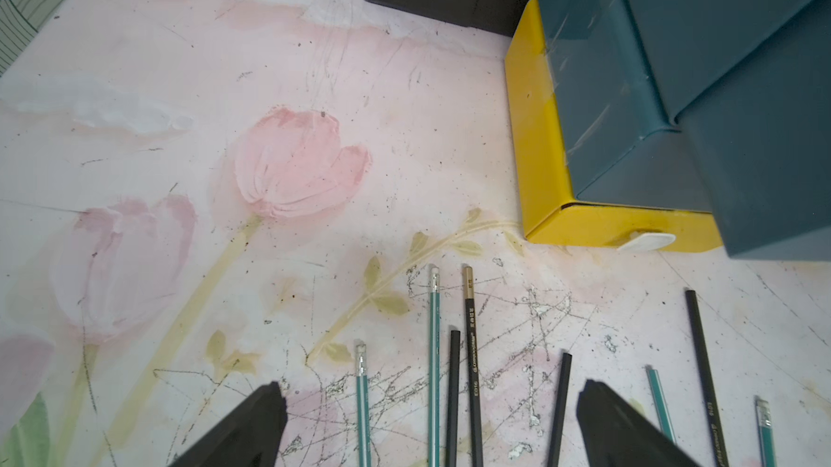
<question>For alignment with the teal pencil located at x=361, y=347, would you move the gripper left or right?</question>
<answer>left</answer>
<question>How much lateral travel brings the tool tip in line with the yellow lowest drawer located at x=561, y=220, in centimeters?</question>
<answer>right 9.9 centimeters</answer>
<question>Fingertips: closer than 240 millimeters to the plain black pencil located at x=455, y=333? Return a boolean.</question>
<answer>true</answer>
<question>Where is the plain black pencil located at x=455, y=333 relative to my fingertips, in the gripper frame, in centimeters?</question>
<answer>right 1.8 centimeters, down 9.1 centimeters and forward 11.8 centimeters</answer>
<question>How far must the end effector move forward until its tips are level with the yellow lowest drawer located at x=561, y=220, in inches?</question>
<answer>6.1 inches</answer>
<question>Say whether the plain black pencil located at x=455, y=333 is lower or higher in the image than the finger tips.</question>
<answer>higher</answer>
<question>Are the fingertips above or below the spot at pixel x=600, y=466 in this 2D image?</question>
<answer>above</answer>
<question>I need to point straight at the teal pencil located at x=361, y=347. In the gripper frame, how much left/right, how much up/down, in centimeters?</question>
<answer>left 5.1 centimeters and down 8.9 centimeters</answer>
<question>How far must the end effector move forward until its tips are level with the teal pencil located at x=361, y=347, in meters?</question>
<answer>0.103 meters</answer>
